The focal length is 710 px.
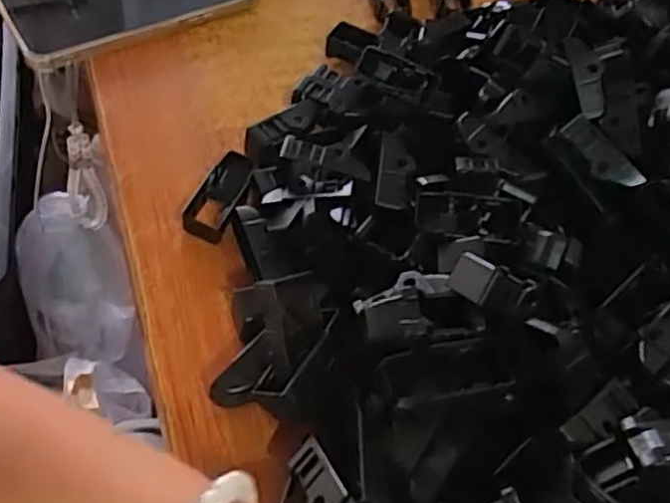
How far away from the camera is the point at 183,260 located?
37.0cm

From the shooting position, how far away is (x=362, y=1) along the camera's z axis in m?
0.513

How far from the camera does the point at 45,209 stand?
77.5cm

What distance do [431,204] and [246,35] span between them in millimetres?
203

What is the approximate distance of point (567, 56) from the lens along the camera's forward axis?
0.401m

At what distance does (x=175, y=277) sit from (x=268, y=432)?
9.2cm

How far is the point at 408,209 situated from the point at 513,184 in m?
0.055

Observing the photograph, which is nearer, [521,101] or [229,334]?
[229,334]

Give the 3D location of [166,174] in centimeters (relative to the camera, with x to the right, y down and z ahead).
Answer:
(-9.5, -4.3, 39.4)

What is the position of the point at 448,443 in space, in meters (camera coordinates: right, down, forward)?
(0.044, 0.076, 0.303)

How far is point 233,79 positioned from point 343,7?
0.381ft

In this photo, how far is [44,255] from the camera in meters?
0.848

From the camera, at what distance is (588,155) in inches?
15.22

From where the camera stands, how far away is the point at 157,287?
35.7 cm

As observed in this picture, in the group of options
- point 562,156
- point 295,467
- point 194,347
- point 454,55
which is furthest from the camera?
point 454,55

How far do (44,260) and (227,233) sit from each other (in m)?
0.559

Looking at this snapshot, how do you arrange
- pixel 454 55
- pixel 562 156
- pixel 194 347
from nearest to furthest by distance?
1. pixel 194 347
2. pixel 562 156
3. pixel 454 55

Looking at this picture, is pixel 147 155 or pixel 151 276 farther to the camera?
pixel 147 155

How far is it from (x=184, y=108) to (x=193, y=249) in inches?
3.99

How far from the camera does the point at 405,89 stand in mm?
440

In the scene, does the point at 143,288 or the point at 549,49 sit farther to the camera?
the point at 549,49

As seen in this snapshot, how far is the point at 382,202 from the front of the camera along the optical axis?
0.358m

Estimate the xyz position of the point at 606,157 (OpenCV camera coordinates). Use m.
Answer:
(0.143, -0.051, 0.388)
